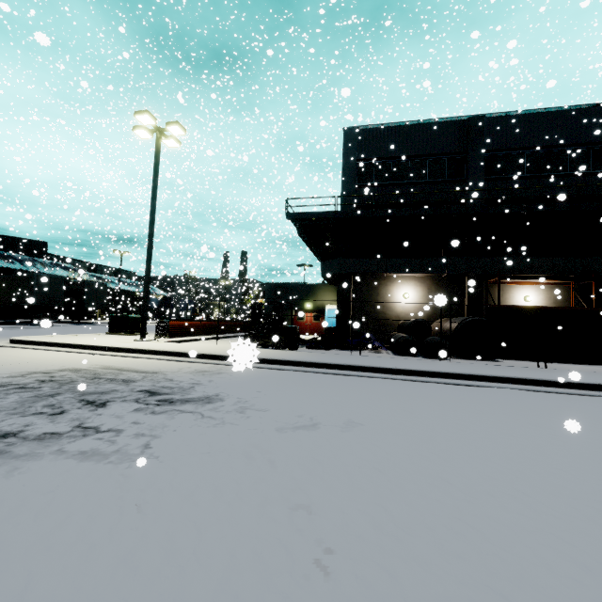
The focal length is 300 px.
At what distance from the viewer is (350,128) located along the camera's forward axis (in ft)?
69.2

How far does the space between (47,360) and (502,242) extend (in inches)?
900

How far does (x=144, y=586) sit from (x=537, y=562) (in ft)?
7.93

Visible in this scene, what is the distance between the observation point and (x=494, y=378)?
811 cm

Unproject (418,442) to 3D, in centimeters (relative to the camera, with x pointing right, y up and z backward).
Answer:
(151, -183, -389)

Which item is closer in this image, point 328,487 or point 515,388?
point 328,487

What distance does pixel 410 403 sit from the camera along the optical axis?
5848 mm

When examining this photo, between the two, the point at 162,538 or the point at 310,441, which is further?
the point at 310,441

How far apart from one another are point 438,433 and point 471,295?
16.9 metres

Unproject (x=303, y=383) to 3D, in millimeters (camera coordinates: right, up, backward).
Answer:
(57, -1986, -7262)

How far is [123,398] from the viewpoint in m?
5.26

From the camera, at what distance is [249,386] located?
6695 mm

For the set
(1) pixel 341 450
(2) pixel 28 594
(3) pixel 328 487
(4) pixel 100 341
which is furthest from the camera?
(4) pixel 100 341

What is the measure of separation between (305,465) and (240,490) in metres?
0.78

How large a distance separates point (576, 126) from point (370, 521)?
84.6 feet

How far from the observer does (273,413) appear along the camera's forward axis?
4.79 m

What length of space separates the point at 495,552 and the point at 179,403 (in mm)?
4550

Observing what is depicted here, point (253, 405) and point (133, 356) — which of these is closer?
point (253, 405)

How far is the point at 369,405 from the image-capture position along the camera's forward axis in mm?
5539

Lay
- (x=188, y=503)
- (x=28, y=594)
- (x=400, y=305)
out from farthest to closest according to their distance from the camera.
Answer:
(x=400, y=305), (x=188, y=503), (x=28, y=594)

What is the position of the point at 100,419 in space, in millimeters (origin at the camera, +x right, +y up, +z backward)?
(-2789, -1639, -4180)

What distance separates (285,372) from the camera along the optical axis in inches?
344

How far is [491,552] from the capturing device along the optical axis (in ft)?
6.63
